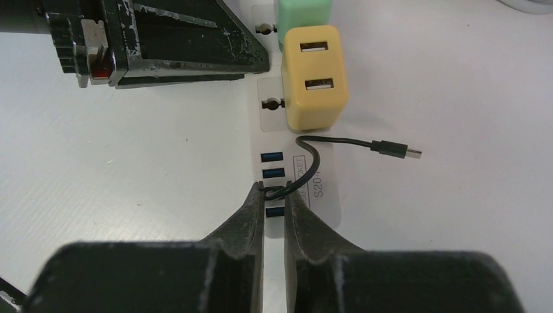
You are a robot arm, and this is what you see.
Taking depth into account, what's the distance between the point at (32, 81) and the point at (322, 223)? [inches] 8.8
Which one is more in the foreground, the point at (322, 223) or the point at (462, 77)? point at (322, 223)
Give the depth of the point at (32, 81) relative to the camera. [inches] 7.6
